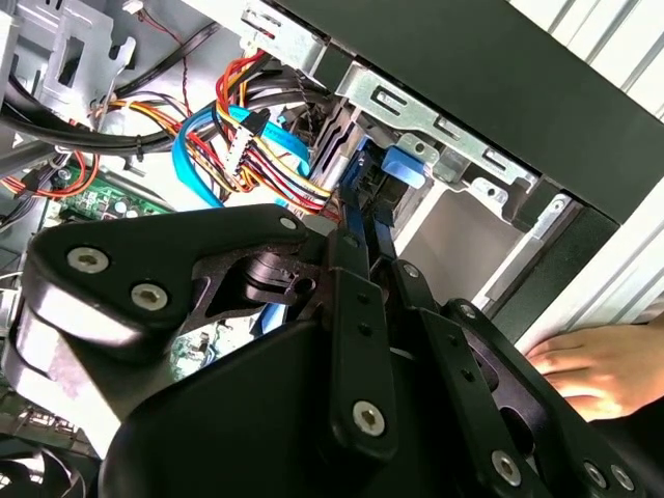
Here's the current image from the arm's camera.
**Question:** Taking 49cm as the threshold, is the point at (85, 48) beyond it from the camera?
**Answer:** No.

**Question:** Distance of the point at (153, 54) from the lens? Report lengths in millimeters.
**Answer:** Along the camera's viewing axis, the point at (153, 54) is 272mm out.

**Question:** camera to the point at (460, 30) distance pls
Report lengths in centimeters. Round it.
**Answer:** The point at (460, 30) appears at a camera distance of 13cm.

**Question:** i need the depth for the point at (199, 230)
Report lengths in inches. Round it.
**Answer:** In this image, the depth of the point at (199, 230) is roughly 4in.

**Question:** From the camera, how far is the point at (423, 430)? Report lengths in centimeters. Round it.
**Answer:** Seen from the camera, the point at (423, 430) lies at a depth of 8cm.

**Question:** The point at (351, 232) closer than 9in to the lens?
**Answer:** Yes.

